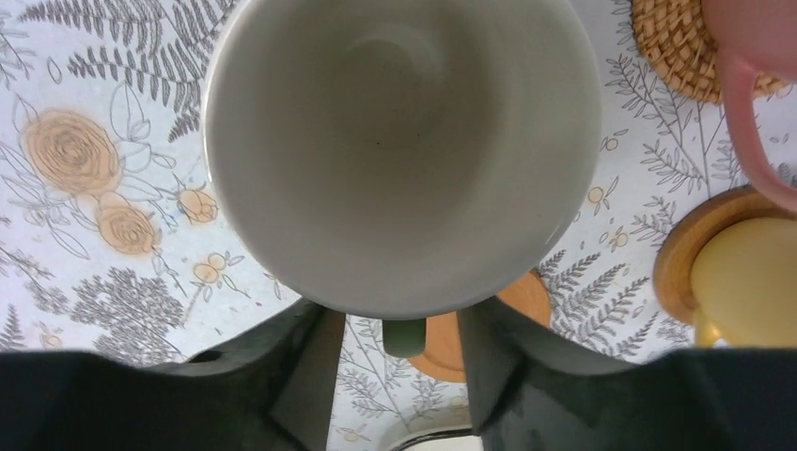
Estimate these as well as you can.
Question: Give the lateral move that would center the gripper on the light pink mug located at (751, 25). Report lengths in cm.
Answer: 12.3 cm to the right

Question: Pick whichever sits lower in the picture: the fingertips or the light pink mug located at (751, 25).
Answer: the fingertips

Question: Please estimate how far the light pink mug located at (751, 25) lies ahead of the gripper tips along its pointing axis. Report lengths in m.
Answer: 0.064 m

